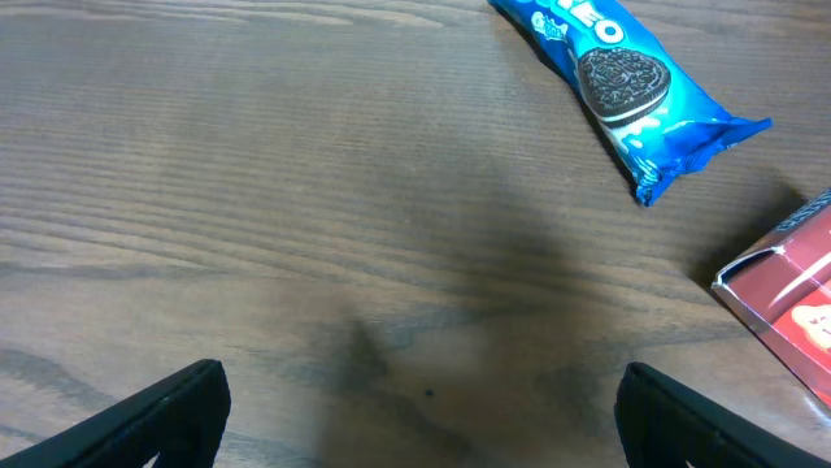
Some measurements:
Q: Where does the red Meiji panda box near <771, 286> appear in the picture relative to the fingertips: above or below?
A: In the picture, the red Meiji panda box near <771, 286> is above the fingertips.
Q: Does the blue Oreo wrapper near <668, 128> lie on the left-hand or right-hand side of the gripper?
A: Easy: right.
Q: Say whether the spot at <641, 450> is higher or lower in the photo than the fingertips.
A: In the photo, the spot at <641, 450> appears lower than the fingertips.
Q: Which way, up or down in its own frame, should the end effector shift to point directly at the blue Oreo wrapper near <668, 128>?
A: The gripper should go up.
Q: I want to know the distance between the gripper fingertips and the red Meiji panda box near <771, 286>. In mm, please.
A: That's about 135 millimeters.
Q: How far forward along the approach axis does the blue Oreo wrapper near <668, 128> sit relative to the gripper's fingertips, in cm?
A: 11.3 centimeters or so.
